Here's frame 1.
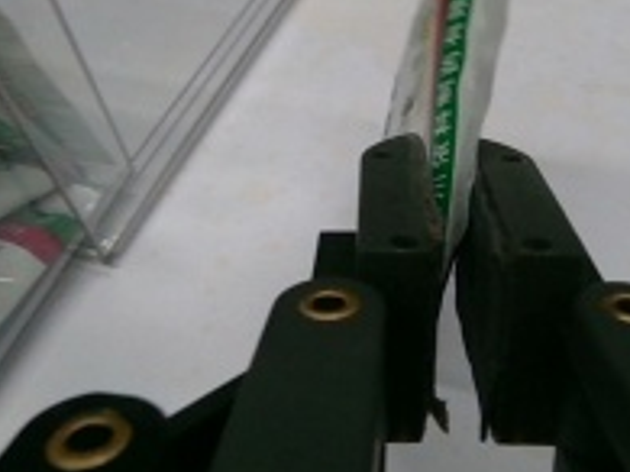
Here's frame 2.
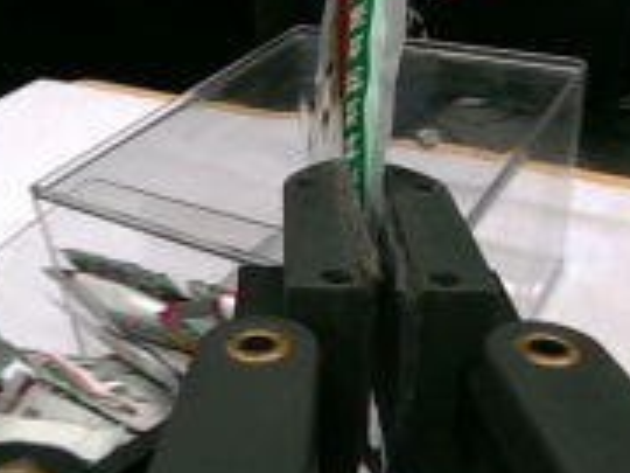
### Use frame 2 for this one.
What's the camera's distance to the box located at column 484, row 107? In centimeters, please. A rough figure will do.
roughly 37 centimeters

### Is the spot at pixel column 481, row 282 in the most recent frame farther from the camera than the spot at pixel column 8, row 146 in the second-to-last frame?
no

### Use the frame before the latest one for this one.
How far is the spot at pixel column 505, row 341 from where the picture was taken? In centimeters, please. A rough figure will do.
roughly 8 centimeters

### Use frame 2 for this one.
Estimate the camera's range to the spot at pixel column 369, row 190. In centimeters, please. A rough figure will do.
roughly 10 centimeters

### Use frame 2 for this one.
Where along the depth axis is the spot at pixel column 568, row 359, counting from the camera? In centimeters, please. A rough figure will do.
roughly 7 centimeters

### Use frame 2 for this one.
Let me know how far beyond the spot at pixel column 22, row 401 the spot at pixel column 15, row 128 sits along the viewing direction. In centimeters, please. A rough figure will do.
roughly 36 centimeters

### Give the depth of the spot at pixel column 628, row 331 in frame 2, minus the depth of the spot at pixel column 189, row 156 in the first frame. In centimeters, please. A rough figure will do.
15 centimeters

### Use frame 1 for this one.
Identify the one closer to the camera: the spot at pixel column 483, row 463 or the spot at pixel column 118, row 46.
the spot at pixel column 483, row 463

